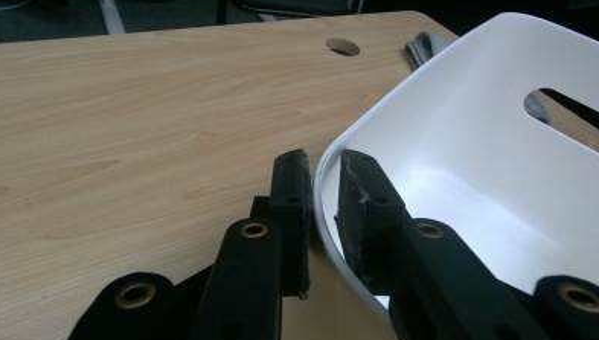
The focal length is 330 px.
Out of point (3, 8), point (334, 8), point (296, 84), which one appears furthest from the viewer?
point (3, 8)

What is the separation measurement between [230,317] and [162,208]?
0.686ft

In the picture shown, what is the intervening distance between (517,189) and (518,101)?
7.4cm

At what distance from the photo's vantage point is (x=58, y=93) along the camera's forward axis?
0.968ft

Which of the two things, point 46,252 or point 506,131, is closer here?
point 46,252

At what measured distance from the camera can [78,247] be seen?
0.686ft

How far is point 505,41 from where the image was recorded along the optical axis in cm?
24.5

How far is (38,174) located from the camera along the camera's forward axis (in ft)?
0.78

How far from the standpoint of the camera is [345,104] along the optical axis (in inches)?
14.72

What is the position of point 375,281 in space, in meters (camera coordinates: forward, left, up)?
(0.085, -0.019, -0.029)

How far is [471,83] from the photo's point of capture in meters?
0.26

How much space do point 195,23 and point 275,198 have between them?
1767 mm

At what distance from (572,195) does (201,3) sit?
190.9cm

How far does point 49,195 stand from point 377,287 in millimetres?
244

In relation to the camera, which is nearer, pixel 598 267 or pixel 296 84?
pixel 598 267

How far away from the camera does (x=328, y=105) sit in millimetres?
365

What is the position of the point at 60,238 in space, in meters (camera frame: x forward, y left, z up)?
(0.210, 0.156, -0.045)

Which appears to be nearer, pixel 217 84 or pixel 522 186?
pixel 522 186

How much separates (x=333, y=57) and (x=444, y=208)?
25.6 centimetres

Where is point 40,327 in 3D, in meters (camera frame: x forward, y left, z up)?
(0.177, 0.143, -0.086)

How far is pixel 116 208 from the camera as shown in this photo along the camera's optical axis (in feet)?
0.76

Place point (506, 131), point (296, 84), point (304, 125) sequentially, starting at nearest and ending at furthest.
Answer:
point (506, 131)
point (304, 125)
point (296, 84)

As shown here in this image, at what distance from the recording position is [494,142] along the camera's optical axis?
27.8cm
